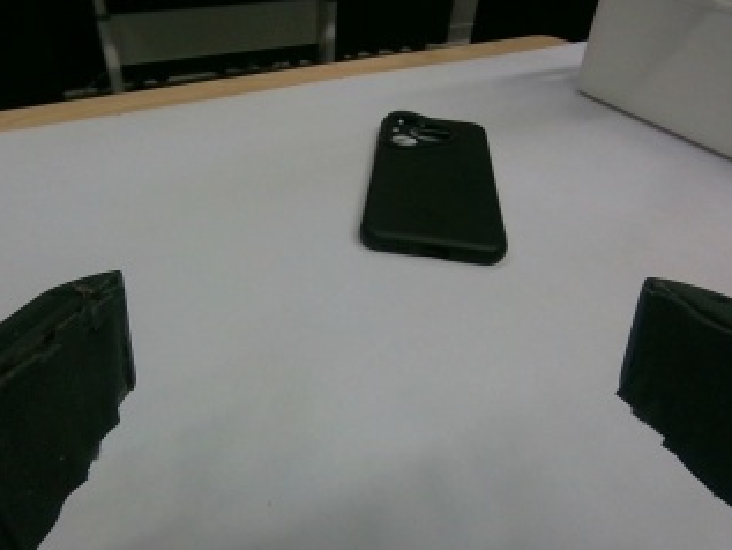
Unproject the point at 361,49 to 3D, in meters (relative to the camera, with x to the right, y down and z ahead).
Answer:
(-0.027, -1.094, 2.437)

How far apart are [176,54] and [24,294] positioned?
1.630m

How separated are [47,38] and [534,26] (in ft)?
4.413

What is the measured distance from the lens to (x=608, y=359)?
0.222 m

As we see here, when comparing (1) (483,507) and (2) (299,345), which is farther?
(2) (299,345)

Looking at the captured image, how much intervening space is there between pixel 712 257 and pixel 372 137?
22.3 cm

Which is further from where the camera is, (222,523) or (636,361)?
(222,523)

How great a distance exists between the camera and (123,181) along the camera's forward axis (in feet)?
0.972

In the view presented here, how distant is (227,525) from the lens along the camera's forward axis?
0.151 meters

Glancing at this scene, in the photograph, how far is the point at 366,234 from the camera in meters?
0.265

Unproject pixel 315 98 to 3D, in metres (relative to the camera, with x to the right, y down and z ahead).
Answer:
(-0.044, -0.150, 0.425)

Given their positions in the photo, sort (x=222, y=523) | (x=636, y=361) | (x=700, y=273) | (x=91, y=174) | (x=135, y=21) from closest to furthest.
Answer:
(x=636, y=361), (x=222, y=523), (x=700, y=273), (x=91, y=174), (x=135, y=21)

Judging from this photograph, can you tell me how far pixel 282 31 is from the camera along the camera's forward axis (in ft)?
5.682

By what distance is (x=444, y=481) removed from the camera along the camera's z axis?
0.171 m

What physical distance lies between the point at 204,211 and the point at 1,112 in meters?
0.262

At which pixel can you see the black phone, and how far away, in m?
[435,190], 0.300 m

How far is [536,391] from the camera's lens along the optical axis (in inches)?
8.04

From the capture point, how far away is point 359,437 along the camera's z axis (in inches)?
7.07
